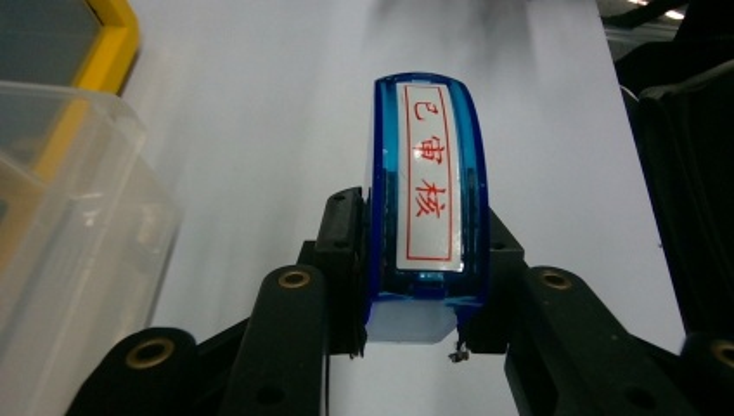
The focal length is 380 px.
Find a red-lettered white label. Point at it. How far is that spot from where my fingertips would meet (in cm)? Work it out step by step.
Where the fingertips would meet: at (399, 233), depth ≈ 11.4 cm
Red-lettered white label: at (430, 186), depth ≈ 7.3 cm
Ahead = object depth − fingertip depth = 7.3 − 11.4 = -4.1 cm
Right of the fingertips ≈ 0.3 cm
Down from the fingertips ≈ -1.2 cm
Total distance = √(ahead² + right² + down²) = √((-4.1)² + 0.3² + (-1.2)²) = 4.3 cm
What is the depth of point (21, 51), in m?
0.19
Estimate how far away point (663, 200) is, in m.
0.27
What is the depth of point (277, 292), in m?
0.07
